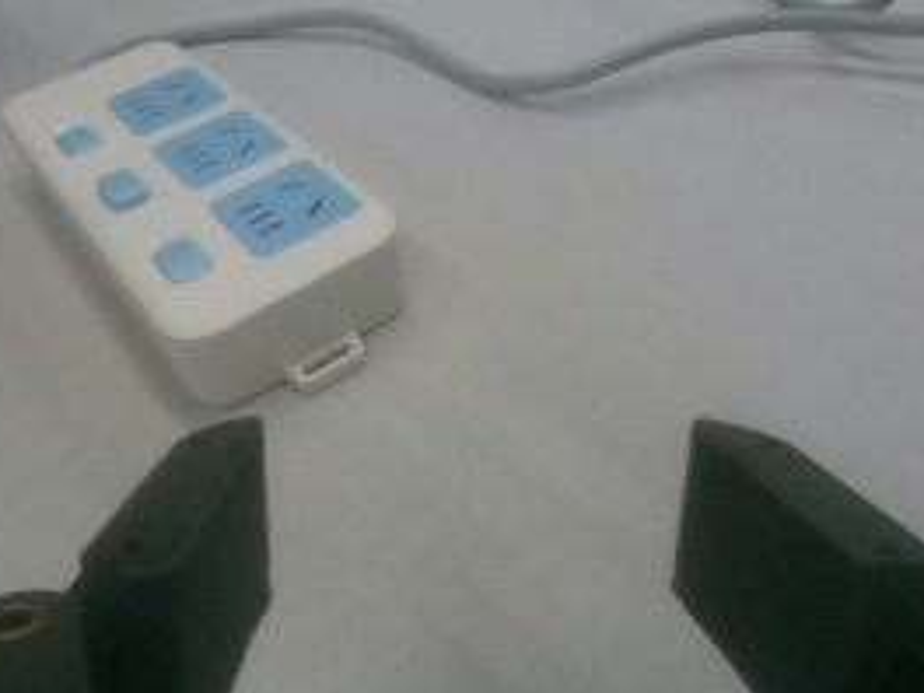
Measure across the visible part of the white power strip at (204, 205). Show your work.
Real span ≈ 7.1 cm
Endpoints: (109, 272), (299, 140)
Span in the image = √((299 - 109)² + (272 - 140)²) = 231 px
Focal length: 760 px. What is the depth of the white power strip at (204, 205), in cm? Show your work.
Depth = focal length × real span / span in the image = 760 × 7.1 / 231 = 23.4 cm
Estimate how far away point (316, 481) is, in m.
0.193
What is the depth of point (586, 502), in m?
0.182
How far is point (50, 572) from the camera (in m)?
0.184
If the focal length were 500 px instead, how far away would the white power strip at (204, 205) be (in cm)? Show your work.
Depth = focal length × real span / span in the image = 500 × 7.1 / 231 = 15.4 cm
